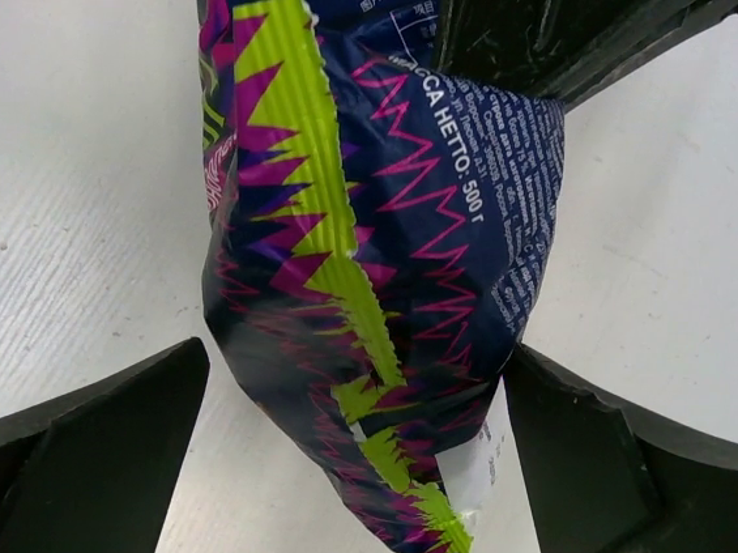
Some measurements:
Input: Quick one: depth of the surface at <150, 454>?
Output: About 11 centimeters
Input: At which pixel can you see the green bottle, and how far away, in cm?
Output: Not found
